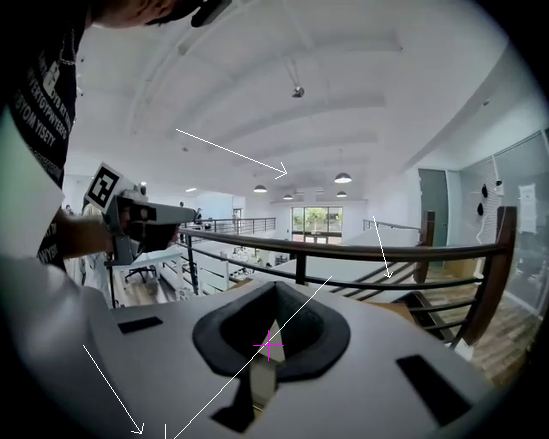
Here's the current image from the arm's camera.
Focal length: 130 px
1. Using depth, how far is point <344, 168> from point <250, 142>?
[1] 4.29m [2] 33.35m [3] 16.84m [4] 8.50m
1
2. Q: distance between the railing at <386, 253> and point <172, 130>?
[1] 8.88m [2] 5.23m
2
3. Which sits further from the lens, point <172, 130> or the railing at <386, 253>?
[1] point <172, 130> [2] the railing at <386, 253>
1
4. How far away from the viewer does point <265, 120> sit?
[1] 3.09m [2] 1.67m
1
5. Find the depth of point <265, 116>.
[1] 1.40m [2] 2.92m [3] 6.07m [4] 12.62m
2
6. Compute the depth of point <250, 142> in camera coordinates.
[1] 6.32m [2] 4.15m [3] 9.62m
2
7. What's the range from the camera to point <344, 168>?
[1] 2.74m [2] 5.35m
2
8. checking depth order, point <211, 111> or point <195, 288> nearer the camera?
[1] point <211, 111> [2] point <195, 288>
2
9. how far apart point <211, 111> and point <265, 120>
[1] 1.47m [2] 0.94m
1
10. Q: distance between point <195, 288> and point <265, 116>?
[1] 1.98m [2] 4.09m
2
